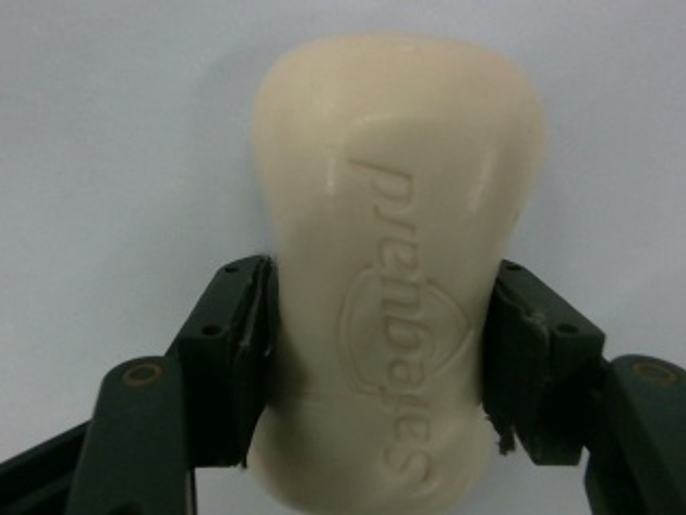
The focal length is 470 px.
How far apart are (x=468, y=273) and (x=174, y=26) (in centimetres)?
7.6

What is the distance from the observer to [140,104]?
9.7cm

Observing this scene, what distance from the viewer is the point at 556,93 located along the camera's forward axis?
0.341 feet

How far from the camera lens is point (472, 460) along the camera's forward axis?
8.4 centimetres

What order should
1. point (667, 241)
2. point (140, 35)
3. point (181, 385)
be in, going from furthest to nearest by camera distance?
point (667, 241) > point (140, 35) > point (181, 385)

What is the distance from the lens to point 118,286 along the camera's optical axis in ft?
0.350

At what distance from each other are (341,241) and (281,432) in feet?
0.120

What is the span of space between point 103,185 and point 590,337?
9.8 cm

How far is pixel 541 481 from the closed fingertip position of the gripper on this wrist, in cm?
7.5

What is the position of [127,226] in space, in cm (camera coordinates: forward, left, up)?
(10.3, 4.9, 0.7)

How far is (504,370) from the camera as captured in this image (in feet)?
0.263

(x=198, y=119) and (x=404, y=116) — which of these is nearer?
(x=404, y=116)

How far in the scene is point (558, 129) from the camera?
0.106 meters

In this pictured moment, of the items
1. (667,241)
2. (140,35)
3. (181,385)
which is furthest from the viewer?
(667,241)

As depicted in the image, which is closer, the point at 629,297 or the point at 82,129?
the point at 82,129

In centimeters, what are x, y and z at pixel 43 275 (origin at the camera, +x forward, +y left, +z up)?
(10.5, 6.9, -0.4)

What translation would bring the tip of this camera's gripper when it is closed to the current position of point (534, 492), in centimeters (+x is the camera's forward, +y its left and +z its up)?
(1.6, -4.7, -5.8)

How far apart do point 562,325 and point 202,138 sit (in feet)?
0.258

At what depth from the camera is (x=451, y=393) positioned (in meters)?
0.080

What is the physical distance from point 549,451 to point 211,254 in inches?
3.06

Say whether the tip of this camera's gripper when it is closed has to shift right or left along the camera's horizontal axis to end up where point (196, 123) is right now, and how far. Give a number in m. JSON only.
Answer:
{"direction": "left", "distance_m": 0.038}

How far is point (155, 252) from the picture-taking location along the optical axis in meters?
0.105

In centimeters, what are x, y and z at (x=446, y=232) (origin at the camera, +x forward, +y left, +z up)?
(7.3, -1.6, 0.4)

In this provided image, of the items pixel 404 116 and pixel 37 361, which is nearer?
pixel 404 116

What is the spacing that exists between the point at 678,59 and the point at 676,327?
0.215 ft

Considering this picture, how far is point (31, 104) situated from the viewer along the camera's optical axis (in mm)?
95

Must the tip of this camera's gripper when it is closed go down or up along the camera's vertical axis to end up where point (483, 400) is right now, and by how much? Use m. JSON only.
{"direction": "down", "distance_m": 0.019}
